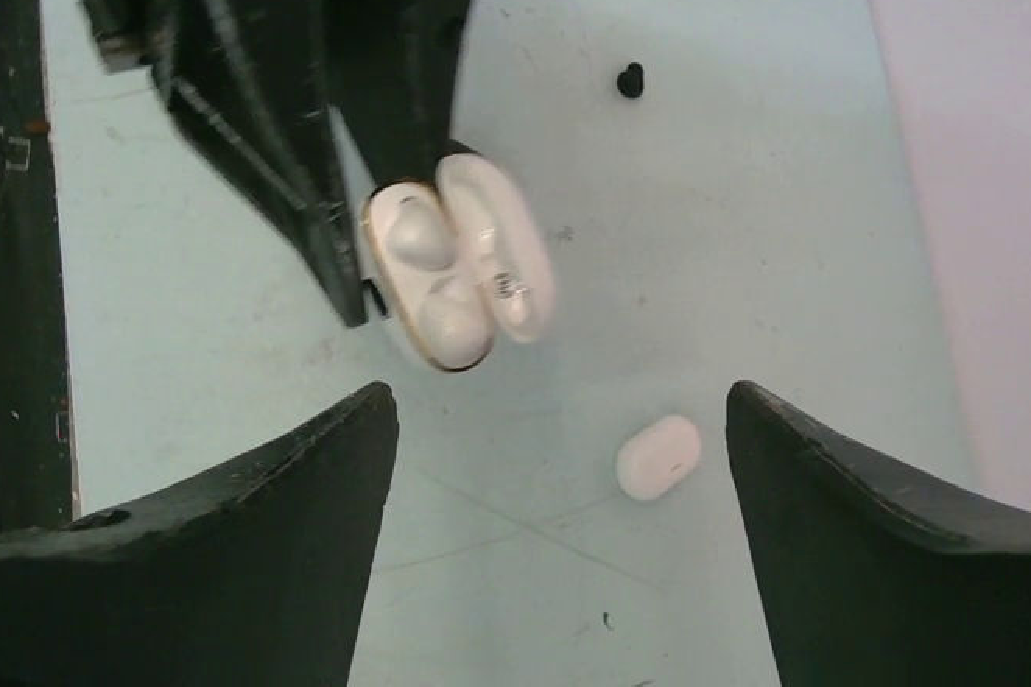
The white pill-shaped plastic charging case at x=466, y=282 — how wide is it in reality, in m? About 0.042 meters.
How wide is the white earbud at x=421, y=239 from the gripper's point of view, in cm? Probably around 1.6 centimeters.
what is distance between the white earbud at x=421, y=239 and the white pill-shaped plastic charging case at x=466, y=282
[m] I get 0.017 meters.
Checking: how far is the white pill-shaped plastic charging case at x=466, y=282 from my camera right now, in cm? I'd estimate 17.5 centimeters.
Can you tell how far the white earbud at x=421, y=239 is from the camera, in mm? 167 millimeters, roughly.
